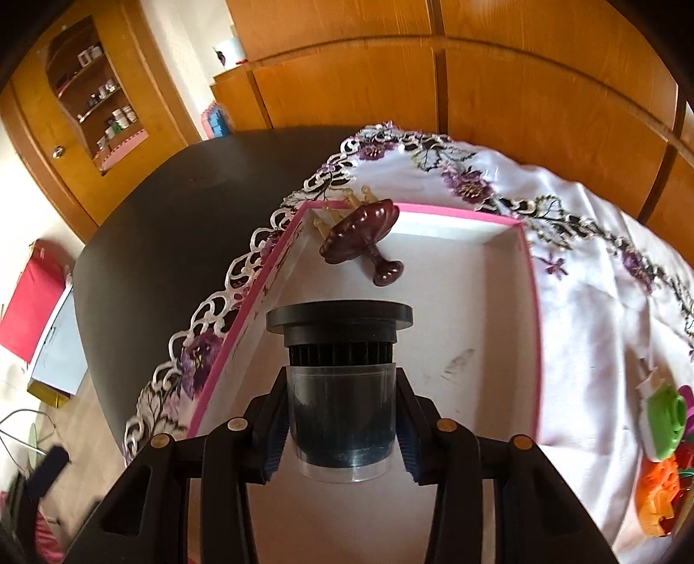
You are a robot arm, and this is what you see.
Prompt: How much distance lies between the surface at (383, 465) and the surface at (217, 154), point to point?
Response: The estimated distance from the surface at (217, 154) to the surface at (383, 465) is 62.1 cm.

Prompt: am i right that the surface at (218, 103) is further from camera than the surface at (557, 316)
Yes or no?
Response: Yes.

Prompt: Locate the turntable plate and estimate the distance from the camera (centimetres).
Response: I can't tell, because I don't see any turntable plate.

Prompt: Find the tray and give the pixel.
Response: (526, 277)

